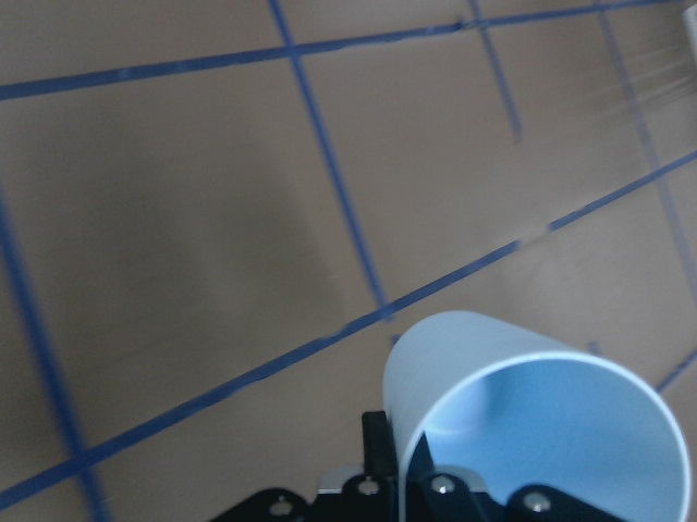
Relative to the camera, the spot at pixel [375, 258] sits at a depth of 485mm.
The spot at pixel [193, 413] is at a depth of 362mm.
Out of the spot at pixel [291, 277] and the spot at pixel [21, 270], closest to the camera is the spot at pixel [21, 270].
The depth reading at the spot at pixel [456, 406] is 218mm.
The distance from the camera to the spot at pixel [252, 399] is 389mm.
